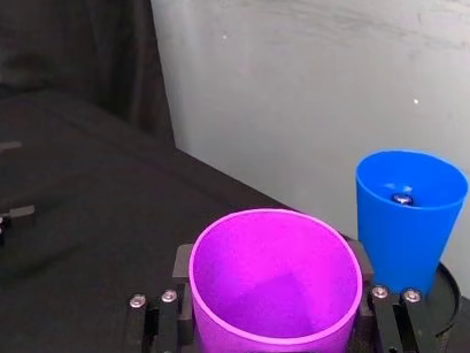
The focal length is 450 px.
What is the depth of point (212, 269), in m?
0.158
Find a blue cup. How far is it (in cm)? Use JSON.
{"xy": [413, 192], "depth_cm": 29.2}
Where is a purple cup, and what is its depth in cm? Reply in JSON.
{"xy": [275, 277], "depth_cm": 16.6}
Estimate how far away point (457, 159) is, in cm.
67.9
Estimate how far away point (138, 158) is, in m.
0.633
